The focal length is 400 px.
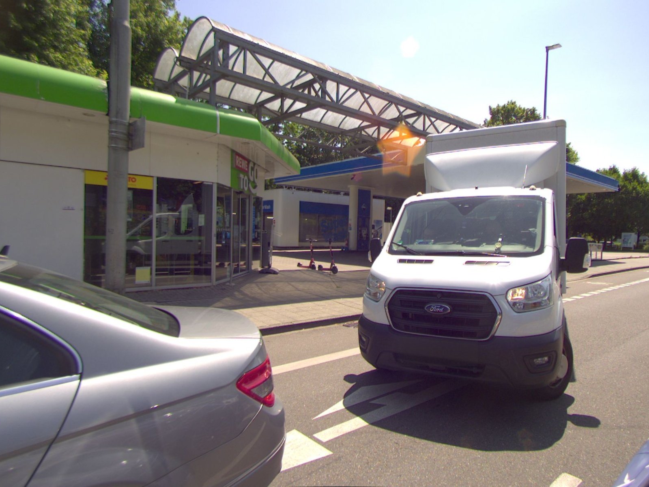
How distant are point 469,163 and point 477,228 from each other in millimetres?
967

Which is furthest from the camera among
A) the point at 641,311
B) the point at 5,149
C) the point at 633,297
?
the point at 633,297

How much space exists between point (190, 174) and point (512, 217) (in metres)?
6.87

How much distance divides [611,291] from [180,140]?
1281 centimetres

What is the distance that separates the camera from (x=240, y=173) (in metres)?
11.4

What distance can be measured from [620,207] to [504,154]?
59.5m

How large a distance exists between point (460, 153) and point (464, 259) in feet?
9.29

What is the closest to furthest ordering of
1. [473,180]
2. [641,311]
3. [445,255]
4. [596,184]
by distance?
[445,255]
[473,180]
[641,311]
[596,184]

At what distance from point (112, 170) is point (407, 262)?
574 cm

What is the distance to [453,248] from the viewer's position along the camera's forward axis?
420 cm

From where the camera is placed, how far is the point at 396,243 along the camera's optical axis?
4742 millimetres

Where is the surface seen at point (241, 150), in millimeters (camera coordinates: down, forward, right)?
(-2332, 10550, -2154)

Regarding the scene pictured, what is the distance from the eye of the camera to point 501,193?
464 centimetres

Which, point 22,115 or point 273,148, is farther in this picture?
point 273,148

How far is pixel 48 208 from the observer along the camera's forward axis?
7.72 m

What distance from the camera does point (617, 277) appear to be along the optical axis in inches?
641

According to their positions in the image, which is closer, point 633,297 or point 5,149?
point 5,149

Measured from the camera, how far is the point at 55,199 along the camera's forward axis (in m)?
7.79

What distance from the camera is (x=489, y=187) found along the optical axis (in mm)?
5536

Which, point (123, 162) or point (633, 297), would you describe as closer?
point (123, 162)

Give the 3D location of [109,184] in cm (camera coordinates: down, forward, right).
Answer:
(-101, 723, -377)

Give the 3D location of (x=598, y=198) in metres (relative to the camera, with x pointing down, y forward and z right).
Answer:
(-5.80, 52.34, 36.65)

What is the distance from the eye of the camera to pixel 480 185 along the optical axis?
18.6ft
